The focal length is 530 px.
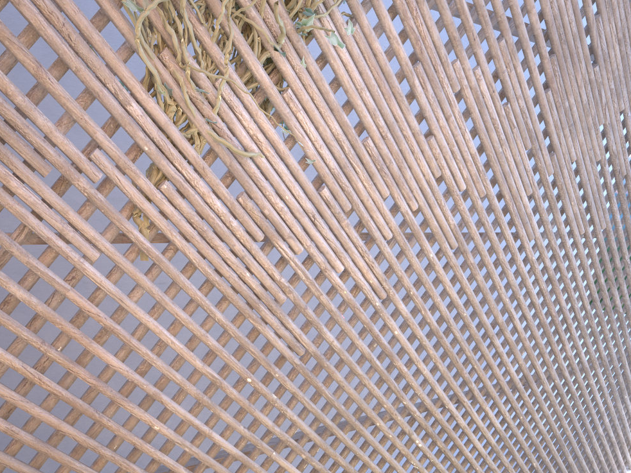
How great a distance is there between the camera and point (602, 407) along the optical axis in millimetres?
3299

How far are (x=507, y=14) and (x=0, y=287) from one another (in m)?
3.46

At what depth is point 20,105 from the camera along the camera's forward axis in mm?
1424

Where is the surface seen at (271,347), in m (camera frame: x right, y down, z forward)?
(-0.16, 0.38, 1.89)

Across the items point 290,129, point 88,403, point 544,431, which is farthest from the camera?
point 544,431

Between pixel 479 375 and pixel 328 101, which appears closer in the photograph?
pixel 328 101

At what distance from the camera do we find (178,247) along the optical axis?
1642mm

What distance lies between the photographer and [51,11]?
147cm

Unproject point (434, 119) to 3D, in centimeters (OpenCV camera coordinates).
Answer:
(43, -39, 220)

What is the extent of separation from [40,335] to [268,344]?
1502mm

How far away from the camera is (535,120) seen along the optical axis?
101 inches

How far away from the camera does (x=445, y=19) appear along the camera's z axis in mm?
2214

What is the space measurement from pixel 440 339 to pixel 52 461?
220 cm

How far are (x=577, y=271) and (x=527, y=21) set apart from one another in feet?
6.44

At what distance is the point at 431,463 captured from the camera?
8.10ft

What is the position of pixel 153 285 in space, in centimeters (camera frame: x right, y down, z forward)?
(-47, 14, 159)

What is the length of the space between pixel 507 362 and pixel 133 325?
2.01 metres

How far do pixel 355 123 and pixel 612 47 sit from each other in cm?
134

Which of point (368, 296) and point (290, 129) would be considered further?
point (368, 296)

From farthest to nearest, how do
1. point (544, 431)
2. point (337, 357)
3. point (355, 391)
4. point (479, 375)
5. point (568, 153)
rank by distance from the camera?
point (337, 357)
point (544, 431)
point (568, 153)
point (479, 375)
point (355, 391)

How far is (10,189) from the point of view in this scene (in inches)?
55.1

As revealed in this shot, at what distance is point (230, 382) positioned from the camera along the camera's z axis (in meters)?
3.23

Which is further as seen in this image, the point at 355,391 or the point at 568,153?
the point at 568,153
